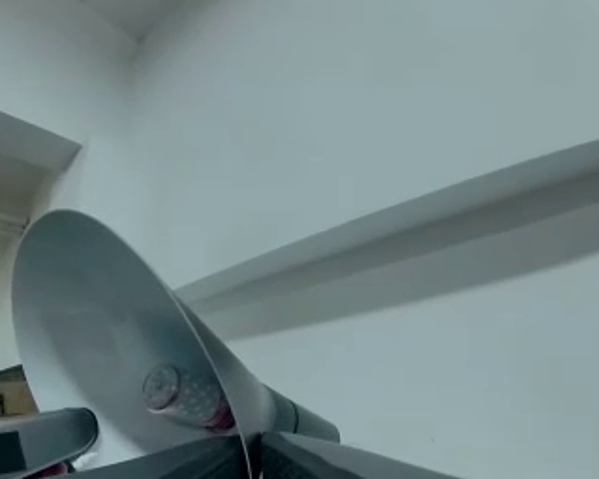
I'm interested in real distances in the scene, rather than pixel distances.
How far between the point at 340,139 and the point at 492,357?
1.731ft

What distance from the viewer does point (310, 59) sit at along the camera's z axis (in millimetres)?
704

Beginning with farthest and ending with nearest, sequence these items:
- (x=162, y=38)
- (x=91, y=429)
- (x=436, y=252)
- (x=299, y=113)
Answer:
1. (x=162, y=38)
2. (x=299, y=113)
3. (x=436, y=252)
4. (x=91, y=429)

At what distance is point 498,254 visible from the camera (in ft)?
1.753

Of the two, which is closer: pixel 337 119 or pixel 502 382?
pixel 502 382

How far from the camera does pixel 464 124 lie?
18.98 inches

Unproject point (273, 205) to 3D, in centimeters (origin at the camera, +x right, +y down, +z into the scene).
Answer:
(-5.6, -7.4, 62.3)

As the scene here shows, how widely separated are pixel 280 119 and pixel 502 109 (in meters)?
0.467

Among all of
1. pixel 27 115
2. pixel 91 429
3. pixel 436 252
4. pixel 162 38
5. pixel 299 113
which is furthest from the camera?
pixel 162 38

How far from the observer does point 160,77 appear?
1.116 meters

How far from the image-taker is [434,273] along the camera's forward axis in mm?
583

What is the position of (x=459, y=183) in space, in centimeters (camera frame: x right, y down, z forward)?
(26.8, -10.1, 46.3)

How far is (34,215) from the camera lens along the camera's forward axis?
80.26 inches

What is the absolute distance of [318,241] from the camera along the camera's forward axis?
594 mm

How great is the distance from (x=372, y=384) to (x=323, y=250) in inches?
12.52

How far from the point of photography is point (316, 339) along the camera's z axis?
25.73 inches

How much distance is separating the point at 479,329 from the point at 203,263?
0.631 m

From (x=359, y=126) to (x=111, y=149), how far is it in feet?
3.053

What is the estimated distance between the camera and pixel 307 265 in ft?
2.373

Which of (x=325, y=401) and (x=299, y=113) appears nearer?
(x=325, y=401)

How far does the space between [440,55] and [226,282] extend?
727 millimetres

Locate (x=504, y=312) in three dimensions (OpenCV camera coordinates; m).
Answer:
(0.408, 0.127, 0.496)
